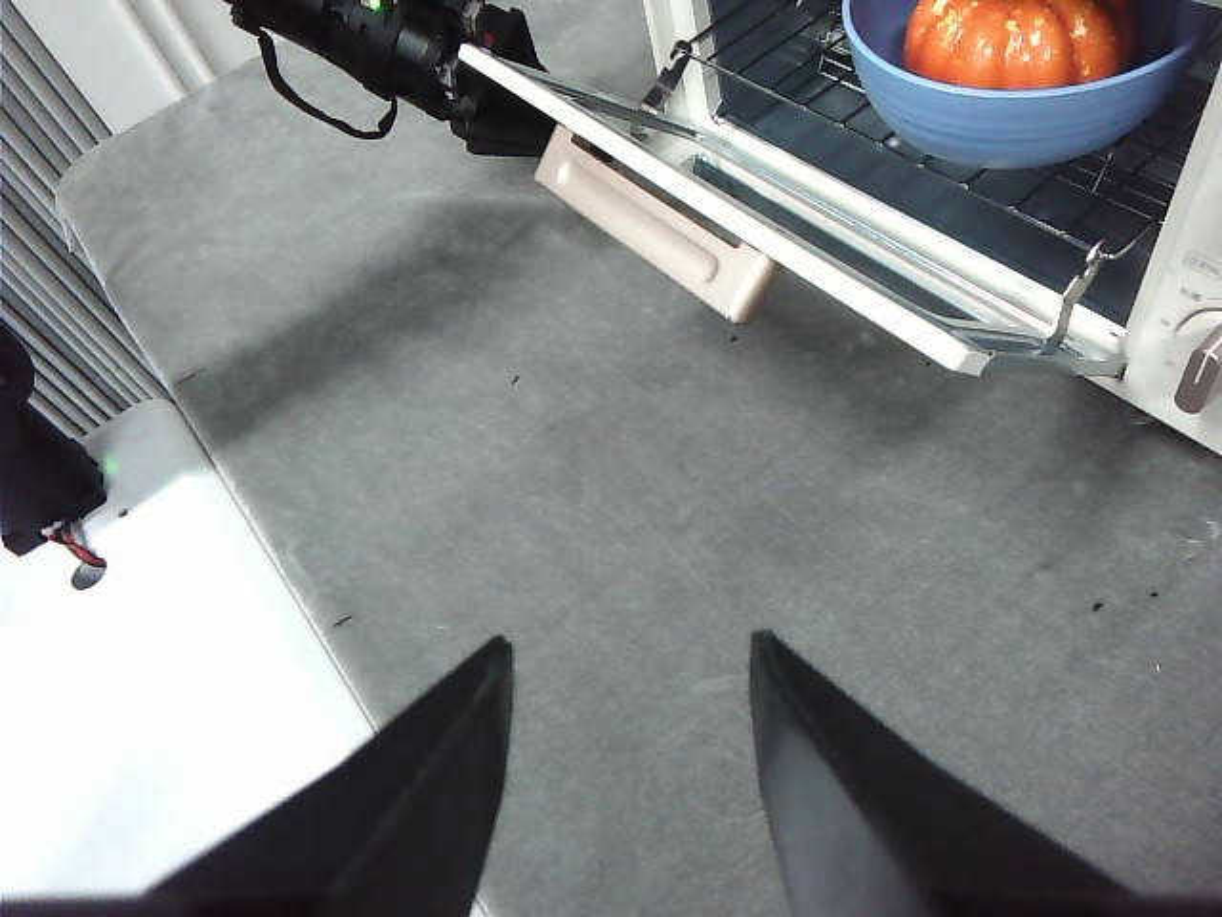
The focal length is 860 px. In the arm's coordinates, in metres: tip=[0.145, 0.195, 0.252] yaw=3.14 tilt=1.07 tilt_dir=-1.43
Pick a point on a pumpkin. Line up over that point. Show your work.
Pumpkin: pixel (1014, 41)
Spot straight below the gripper: below the image
Error right in the image ≈ 0.130 m
Error up in the image ≈ 0.269 m
Image right, in the arm's axes = (cos(yaw), sin(yaw)) = (cos(3.14), sin(3.14)) = (-1.000, 0.002)
Image up, in the arm's axes = (-sin(yaw), cos(yaw)) = (-0.002, -1.000)
Move = error right × image right + error up × image up = 0.130 × (-1.000, 0.002) + 0.269 × (-0.002, -1.000) = (-0.131, -0.269) m
Goal = tip + move = (0.145, 0.195) + (-0.131, -0.269) = (0.014, -0.074) m
Distance to move = √((-0.131)² + (-0.269)²) = 0.299 m
Lined up before moving (within 0.02 m)? 0.299 ≥ 0.02, so no
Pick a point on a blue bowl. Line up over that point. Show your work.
Blue bowl: pixel (995, 119)
Spot straight below the gripper: below the image
Error right in the image ≈ 0.118 m
Error up in the image ≈ 0.244 m
Image right, in the arm's axes = (cos(yaw), sin(yaw)) = (cos(3.14), sin(3.14)) = (-1.000, 0.002)
Image up, in the arm's axes = (-sin(yaw), cos(yaw)) = (-0.002, -1.000)
Move = error right × image right + error up × image up = 0.118 × (-1.000, 0.002) + 0.244 × (-0.002, -1.000) = (-0.118, -0.244) m
Goal = tip + move = (0.145, 0.195) + (-0.118, -0.244) = (0.027, -0.049) m
Distance to move = √((-0.118)² + (-0.244)²) = 0.271 m
Lined up before moving (within 0.02 m)? 0.271 ≥ 0.02, so no
